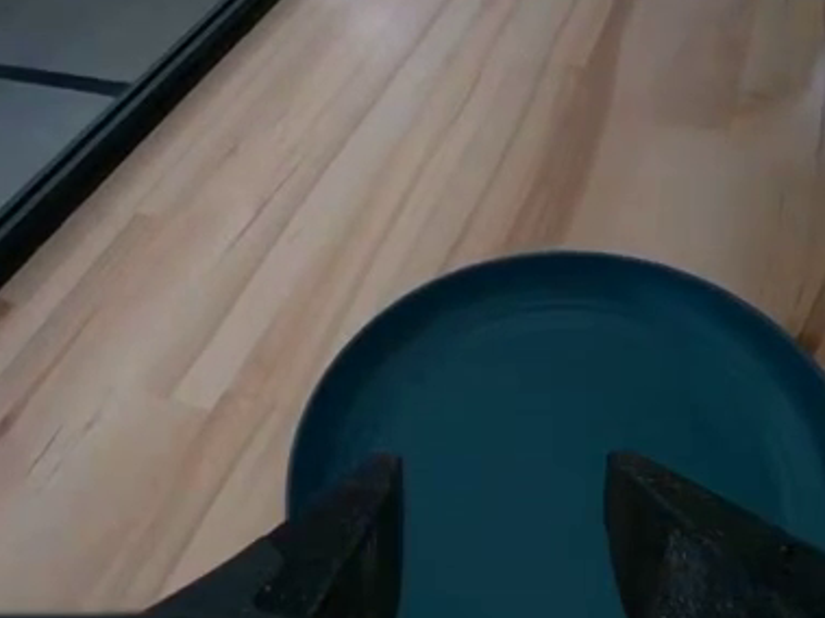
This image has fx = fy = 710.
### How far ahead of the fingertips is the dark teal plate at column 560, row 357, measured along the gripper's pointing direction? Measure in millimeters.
183 millimeters

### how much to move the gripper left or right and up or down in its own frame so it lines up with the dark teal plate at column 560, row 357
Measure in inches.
right 1.4 inches / down 1.7 inches

